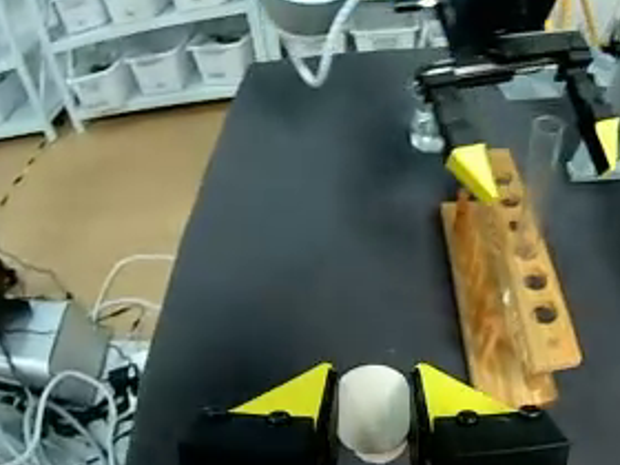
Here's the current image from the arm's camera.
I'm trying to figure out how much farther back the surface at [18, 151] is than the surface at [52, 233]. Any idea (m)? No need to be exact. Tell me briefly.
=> That's about 0.6 m.
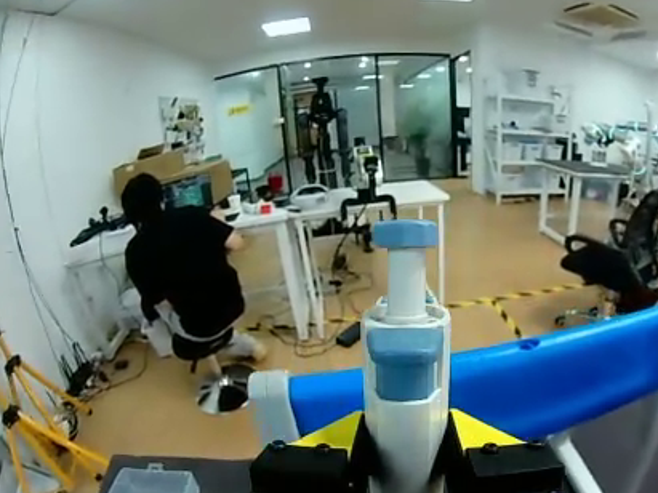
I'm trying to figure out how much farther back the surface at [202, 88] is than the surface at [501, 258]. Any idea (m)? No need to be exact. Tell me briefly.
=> That's about 2.1 m.
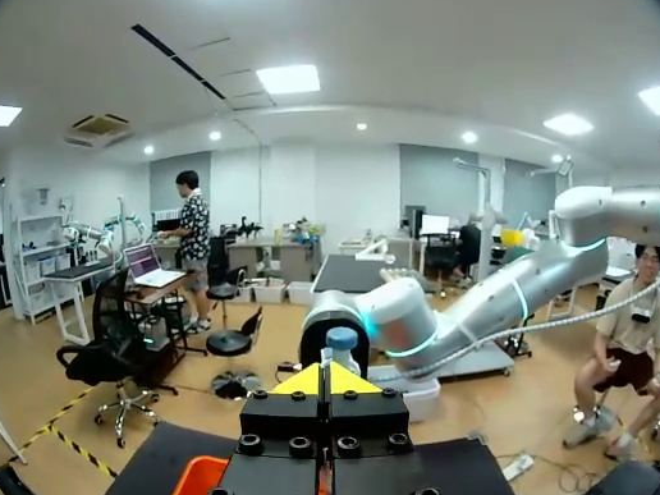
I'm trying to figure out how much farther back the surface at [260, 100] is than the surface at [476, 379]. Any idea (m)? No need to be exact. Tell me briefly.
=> That's about 1.3 m.
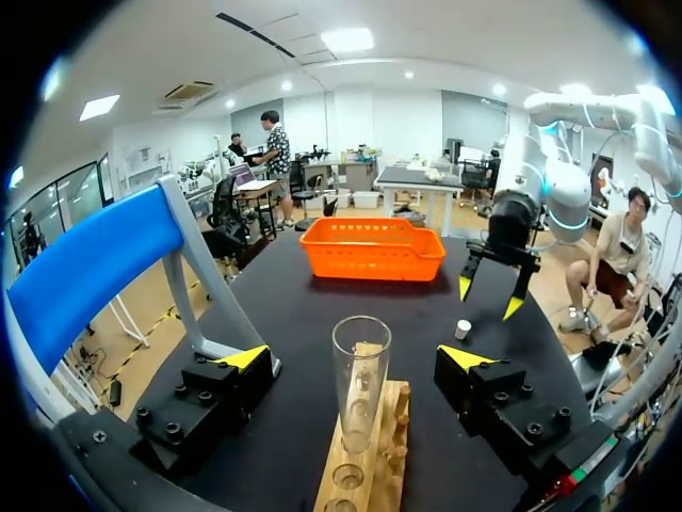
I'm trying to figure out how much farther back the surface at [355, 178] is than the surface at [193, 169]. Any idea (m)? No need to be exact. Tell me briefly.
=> That's about 1.3 m.
